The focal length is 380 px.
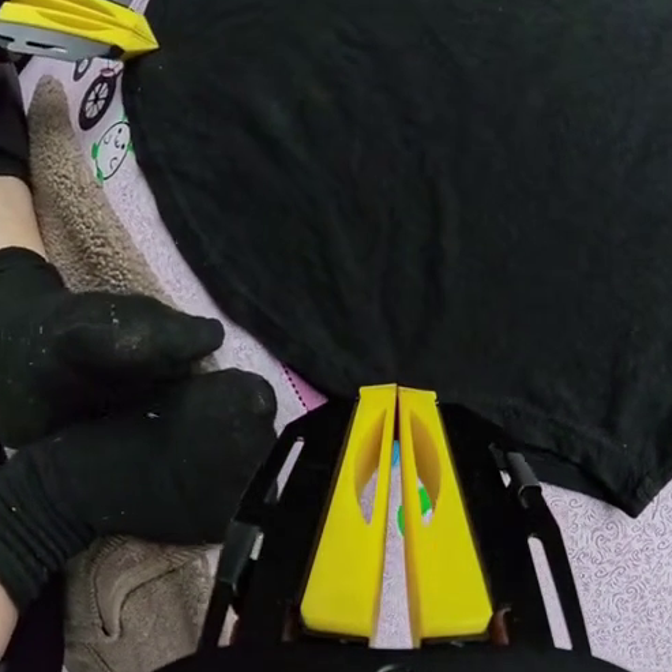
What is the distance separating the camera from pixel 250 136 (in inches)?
13.77

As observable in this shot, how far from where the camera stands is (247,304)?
35.7 cm

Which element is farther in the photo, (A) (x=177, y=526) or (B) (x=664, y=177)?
(A) (x=177, y=526)

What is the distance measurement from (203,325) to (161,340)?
0.232 feet

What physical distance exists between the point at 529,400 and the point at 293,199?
26.5 centimetres

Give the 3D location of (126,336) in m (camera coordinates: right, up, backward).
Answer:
(-0.132, 0.003, -0.225)

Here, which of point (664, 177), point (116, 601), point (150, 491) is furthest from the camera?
point (116, 601)

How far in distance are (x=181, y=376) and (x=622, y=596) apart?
1.533 feet

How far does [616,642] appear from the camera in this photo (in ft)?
0.783

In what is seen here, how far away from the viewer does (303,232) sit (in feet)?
1.099

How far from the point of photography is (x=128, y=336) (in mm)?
226

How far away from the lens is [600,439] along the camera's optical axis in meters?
0.250

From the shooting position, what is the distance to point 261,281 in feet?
1.153

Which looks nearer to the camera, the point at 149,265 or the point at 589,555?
the point at 589,555

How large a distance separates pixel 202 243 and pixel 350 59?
22.4cm

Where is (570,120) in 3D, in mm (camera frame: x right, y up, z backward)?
(181, 184, -250)

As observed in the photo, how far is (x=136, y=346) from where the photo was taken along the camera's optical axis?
230 mm

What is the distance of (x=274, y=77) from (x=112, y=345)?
29.1 centimetres

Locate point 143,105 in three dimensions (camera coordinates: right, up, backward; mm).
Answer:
(-243, 287, -407)

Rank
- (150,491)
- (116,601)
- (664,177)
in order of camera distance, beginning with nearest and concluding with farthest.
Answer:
(664,177), (150,491), (116,601)

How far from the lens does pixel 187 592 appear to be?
1.299ft

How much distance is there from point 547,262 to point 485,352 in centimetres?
8.7

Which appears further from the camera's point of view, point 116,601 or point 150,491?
point 116,601
